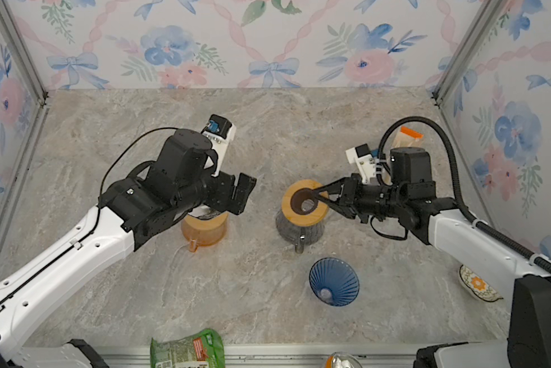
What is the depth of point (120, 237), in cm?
49.7
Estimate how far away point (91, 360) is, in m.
0.65
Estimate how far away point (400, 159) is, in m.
0.72
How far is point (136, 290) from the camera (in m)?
0.87
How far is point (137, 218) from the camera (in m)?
0.52
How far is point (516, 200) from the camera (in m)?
0.96
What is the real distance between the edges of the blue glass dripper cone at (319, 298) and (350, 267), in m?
0.10
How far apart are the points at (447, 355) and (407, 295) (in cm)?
23.8
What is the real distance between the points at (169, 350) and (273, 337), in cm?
20.2
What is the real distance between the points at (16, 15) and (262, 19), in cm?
62.5
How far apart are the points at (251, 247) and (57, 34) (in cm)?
74.3
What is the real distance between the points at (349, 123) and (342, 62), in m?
0.18
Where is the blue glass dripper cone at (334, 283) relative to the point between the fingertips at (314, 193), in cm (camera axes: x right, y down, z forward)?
3.6, 17.8, -1.6
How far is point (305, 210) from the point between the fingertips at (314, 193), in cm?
3.9
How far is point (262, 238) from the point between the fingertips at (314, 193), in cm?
17.2
